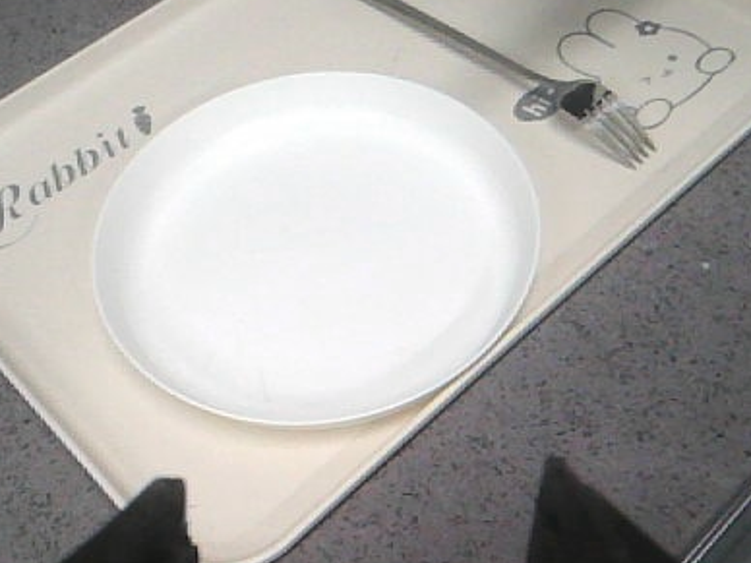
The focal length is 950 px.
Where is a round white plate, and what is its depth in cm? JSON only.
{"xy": [318, 244], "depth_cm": 40.5}
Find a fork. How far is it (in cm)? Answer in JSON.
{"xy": [585, 99], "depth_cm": 43.3}
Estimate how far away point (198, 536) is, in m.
0.336
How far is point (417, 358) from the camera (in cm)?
36.9
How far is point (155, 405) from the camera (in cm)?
37.1
